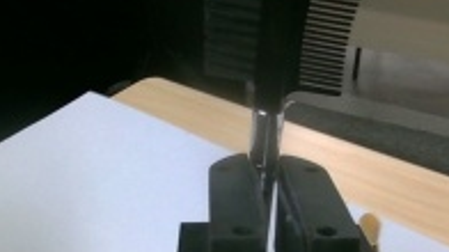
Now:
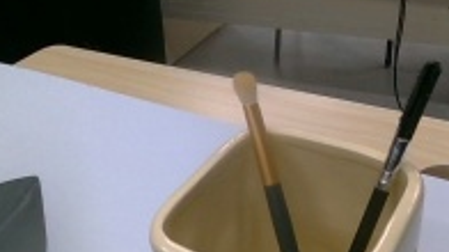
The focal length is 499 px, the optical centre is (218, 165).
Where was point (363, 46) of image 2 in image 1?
[447, 70]
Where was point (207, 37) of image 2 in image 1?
hidden
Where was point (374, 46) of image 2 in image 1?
out of view
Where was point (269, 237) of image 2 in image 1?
out of view
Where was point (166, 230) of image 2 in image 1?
out of view
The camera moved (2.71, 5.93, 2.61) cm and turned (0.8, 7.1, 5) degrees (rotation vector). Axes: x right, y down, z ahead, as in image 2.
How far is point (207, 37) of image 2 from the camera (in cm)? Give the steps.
In image 1: hidden, so can't triangulate
Depth by eye ~ 223.5 cm
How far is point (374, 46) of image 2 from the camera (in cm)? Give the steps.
In image 1: out of view, so can't triangulate
Depth by eye ~ 194.9 cm
